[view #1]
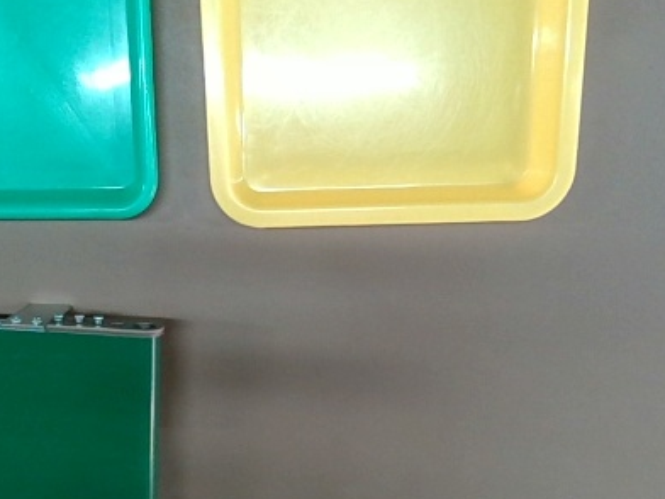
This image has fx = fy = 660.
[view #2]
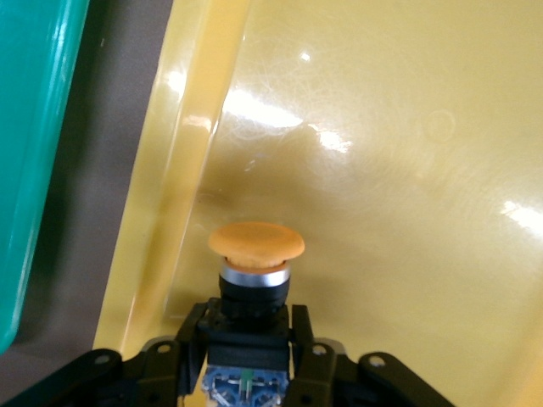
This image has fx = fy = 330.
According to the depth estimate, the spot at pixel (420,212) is 17.4 centimeters from the camera.
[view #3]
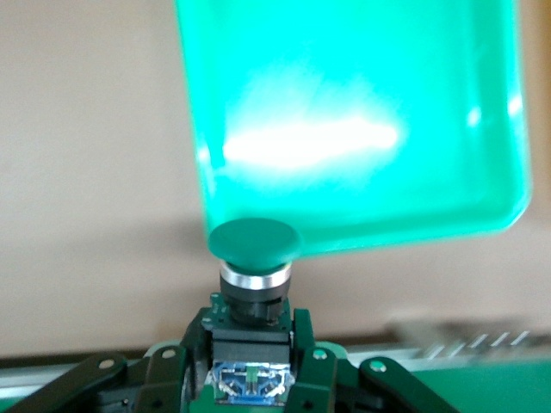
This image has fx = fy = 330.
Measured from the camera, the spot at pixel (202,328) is 13.7 centimeters away.
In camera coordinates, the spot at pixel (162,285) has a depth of 28.8 centimeters.
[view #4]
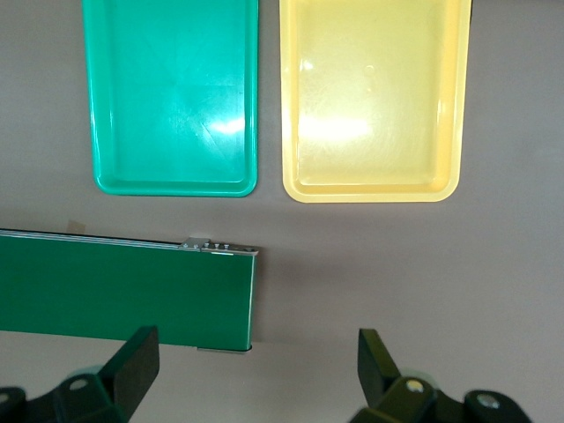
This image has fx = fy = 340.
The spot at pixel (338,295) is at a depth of 56.8 centimeters.
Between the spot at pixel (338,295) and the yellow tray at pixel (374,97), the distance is 32.1 centimeters.
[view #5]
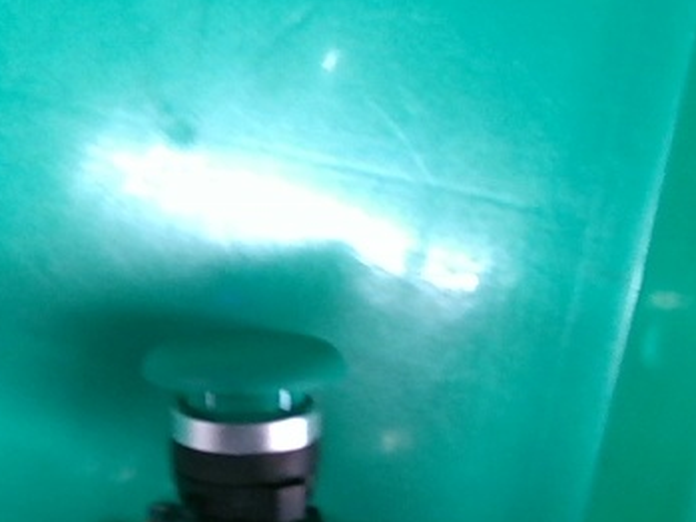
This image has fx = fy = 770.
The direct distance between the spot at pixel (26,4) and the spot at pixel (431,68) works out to 8.9 centimeters.
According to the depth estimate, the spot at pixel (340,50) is 17.2 centimeters from the camera.
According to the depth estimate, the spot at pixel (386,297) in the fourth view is 56.7 centimeters from the camera.
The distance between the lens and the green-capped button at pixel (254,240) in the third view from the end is 13.9 centimeters.
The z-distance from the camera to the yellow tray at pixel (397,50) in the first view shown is 50.1 centimeters.
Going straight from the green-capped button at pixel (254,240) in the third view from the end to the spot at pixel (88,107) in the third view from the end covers 22.6 centimeters.
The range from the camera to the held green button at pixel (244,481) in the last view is 14.3 centimeters.
